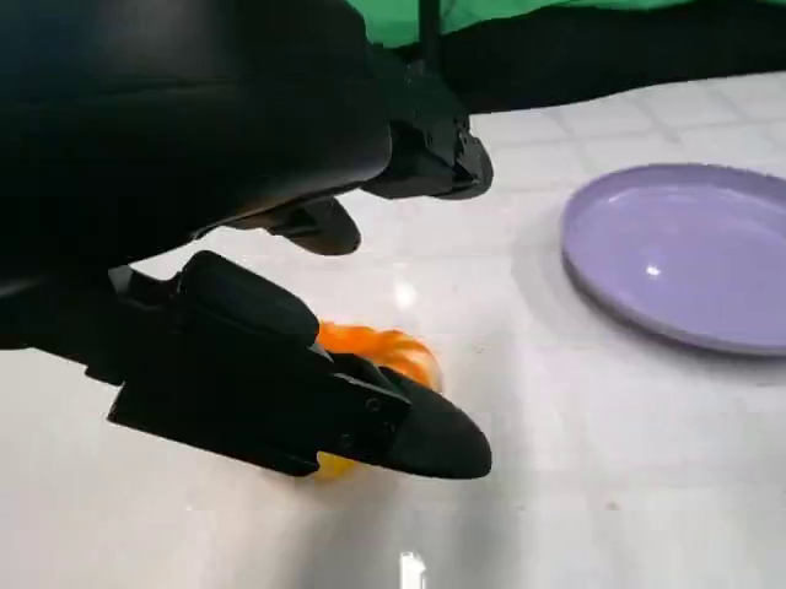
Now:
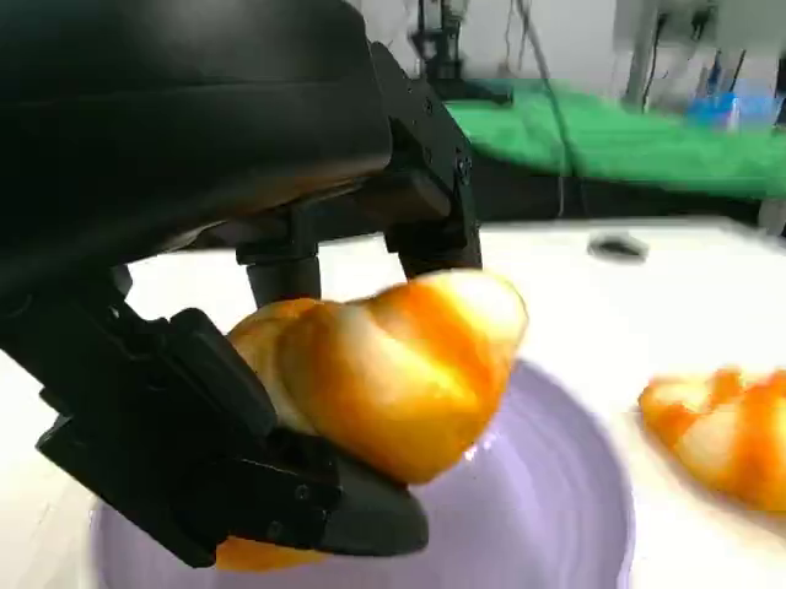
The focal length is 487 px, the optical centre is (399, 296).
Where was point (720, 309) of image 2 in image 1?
out of view
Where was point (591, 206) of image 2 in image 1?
out of view
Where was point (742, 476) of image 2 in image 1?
out of view
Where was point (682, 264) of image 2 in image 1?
out of view
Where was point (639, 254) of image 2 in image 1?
out of view
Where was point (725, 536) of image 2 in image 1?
out of view
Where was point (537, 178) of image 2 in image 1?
out of view
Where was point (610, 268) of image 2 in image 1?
out of view
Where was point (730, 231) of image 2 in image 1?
out of view
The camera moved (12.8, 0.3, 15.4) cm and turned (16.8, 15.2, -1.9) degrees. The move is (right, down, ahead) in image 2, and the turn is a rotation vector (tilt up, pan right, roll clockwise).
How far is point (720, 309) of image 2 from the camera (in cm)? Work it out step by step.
Match in image 1: out of view, so can't triangulate
Depth by eye ≈ 37.7 cm
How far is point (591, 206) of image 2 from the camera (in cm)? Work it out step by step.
Match in image 1: out of view, so can't triangulate
Depth by eye ≈ 54.0 cm
